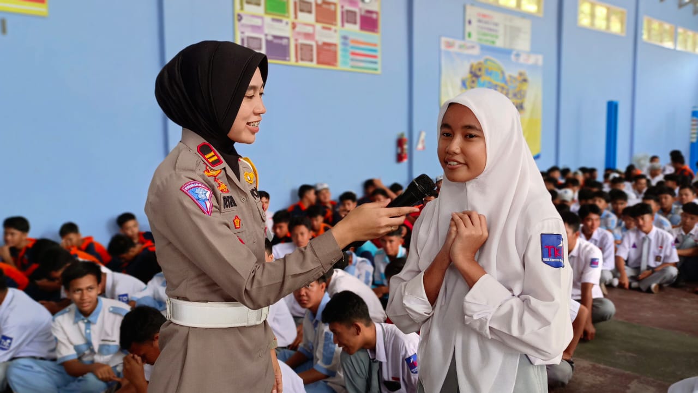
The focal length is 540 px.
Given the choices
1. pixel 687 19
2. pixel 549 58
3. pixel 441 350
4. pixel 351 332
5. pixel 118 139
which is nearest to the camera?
pixel 441 350

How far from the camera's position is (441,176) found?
1.48m

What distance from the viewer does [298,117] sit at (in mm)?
5383

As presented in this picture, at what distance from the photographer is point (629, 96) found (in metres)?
10.1

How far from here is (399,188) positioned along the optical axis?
19.6ft

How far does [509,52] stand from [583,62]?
81.9 inches

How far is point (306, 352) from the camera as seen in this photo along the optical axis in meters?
2.94

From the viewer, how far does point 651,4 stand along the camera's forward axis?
10.3m

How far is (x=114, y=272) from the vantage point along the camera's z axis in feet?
11.7

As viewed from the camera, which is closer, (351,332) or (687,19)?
(351,332)

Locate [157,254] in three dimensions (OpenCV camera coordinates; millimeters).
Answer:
(-389, 117, 1092)

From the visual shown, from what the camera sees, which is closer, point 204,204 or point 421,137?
point 204,204

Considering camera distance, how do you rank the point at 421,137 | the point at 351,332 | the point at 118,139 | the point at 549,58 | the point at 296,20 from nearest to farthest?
the point at 351,332
the point at 118,139
the point at 296,20
the point at 421,137
the point at 549,58

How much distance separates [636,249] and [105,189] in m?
4.60

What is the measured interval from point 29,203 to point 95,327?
169 cm

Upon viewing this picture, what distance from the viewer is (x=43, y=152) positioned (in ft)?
13.3

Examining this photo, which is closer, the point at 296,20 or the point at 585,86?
the point at 296,20

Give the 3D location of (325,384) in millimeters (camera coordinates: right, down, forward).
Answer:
(-118, 933, 2670)

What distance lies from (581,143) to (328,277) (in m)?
7.28

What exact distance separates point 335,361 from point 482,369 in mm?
1549

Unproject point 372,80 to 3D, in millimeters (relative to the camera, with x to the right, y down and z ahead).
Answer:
(256, -1284, 5953)

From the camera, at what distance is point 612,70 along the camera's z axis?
960 cm

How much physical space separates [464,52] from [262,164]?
11.0ft
